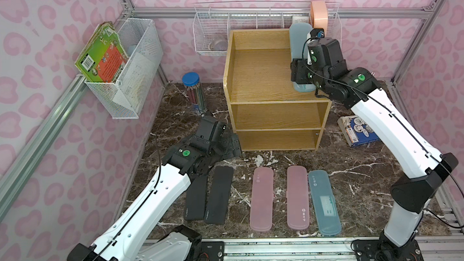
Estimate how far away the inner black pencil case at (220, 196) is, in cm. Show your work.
Endpoints: (213, 225), (226, 168)
Real size ~ 19.9 cm
Size in pixels = sqrt((226 - 213)**2 + (225 - 168)**2) = 58 px
Focal length ~ 240 px
Depth = focal length * real size / size in pixels = 240 * 19.9 / 58 = 82.3 cm
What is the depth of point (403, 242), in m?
0.616
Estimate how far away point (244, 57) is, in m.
0.862
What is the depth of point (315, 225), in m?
0.803
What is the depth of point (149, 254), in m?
0.520
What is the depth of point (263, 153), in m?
0.981
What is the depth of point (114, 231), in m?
0.413
